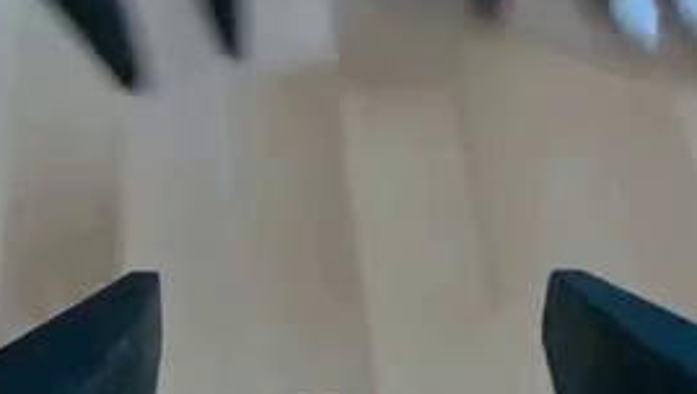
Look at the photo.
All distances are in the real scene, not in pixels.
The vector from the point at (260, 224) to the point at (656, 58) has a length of 7 inches.
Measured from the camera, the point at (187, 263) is 12 inches away.
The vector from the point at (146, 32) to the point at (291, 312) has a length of 5 inches.
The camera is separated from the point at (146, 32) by 14 inches.
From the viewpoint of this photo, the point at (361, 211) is 13 inches away.
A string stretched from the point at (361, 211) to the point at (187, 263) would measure 3 inches.
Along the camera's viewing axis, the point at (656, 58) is 15 inches out.
